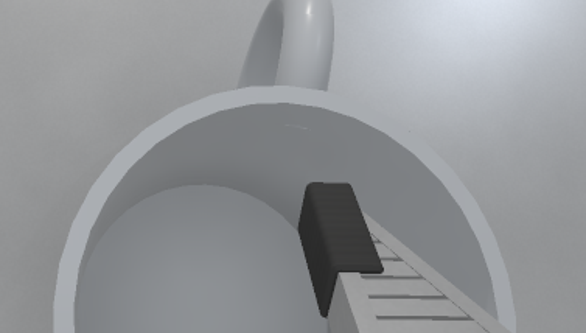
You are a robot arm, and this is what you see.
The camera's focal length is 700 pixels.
Relative to the camera, the mug at x=230, y=257 sits at a depth of 0.190 metres.
The direct distance between the mug at x=230, y=257 and the surface at x=33, y=154 works out to 0.061 metres.
The depth of the surface at x=404, y=238 is 0.144 metres.
